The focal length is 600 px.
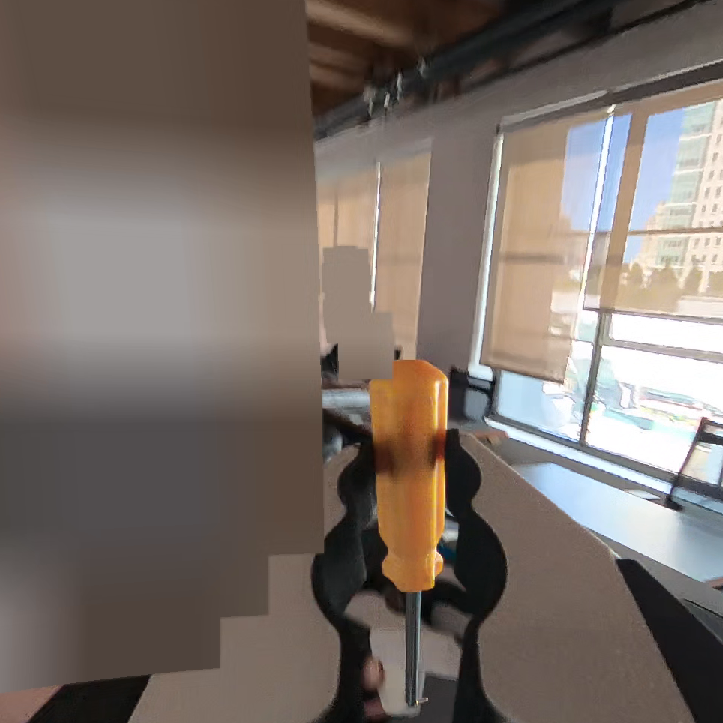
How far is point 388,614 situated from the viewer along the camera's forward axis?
0.297m

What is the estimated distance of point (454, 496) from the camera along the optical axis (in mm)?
119

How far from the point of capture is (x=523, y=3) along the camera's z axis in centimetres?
410.0

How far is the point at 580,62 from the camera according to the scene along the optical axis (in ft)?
15.175

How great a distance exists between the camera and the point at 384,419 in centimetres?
13.7

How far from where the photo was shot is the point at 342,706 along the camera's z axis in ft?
0.214

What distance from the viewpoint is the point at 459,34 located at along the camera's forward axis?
511.9cm
